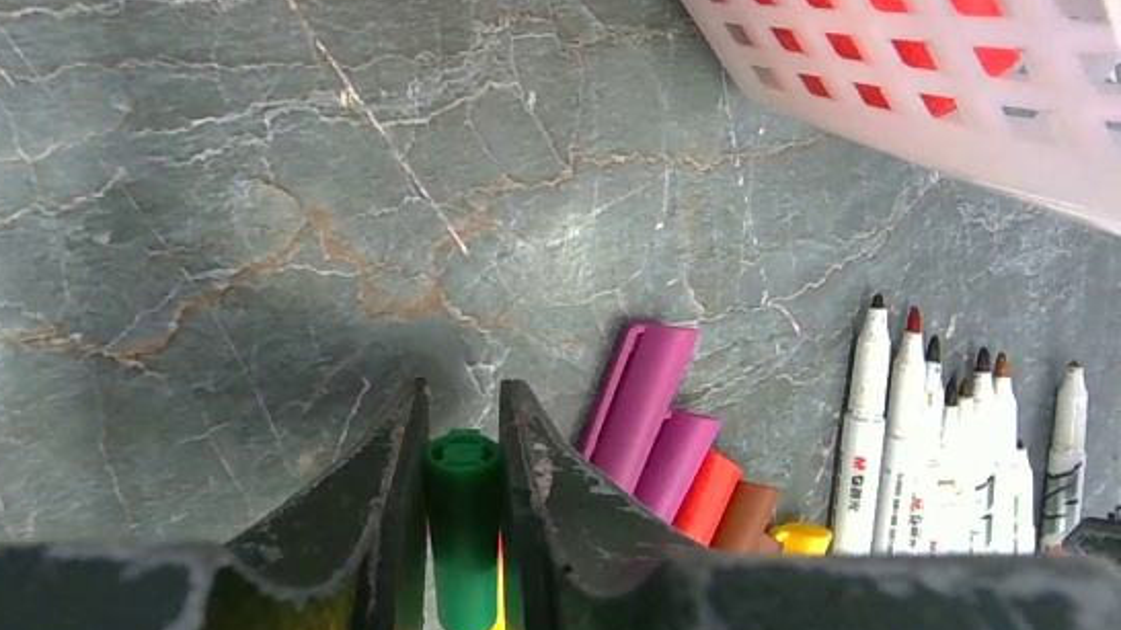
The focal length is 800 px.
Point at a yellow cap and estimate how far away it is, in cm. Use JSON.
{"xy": [789, 536], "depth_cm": 20.1}
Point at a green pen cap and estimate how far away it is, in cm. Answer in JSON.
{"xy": [460, 460], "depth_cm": 12.8}
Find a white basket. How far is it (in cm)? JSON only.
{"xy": [990, 91], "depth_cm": 10.3}
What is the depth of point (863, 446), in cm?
20.7
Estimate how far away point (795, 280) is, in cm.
19.6
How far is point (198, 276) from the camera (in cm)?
13.0
